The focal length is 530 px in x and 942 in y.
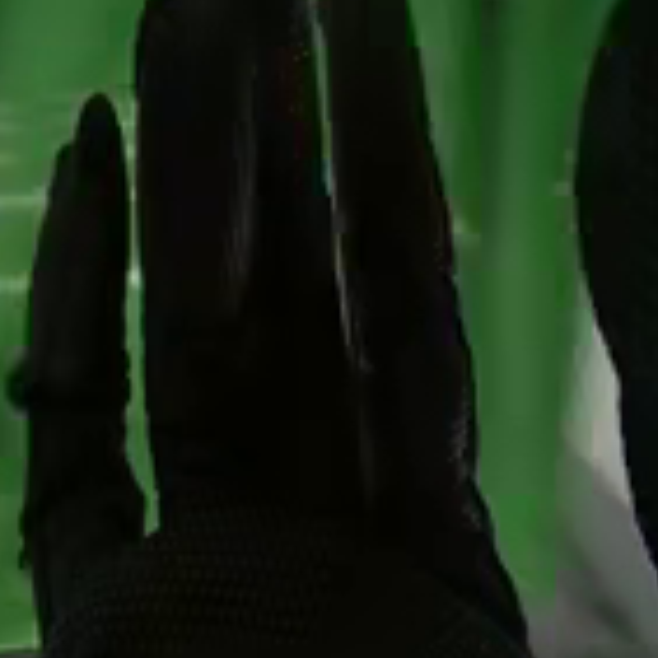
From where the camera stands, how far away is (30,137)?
106.6 centimetres

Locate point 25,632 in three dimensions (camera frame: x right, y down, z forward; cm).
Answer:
(-78.5, 44.4, 130.0)

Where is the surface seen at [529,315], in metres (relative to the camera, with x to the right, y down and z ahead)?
(0.507, -0.023, 1.428)

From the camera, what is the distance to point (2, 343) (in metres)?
1.13

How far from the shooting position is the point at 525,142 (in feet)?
4.31

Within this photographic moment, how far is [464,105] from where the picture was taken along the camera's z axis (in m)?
1.29

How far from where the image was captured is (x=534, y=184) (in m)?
1.34

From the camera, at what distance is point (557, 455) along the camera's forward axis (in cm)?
154.8

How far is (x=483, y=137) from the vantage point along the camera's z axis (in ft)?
4.30

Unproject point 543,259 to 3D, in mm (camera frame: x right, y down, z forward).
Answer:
(532, -102, 1397)

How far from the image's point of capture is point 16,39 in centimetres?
101.9

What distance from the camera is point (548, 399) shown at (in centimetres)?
149.9
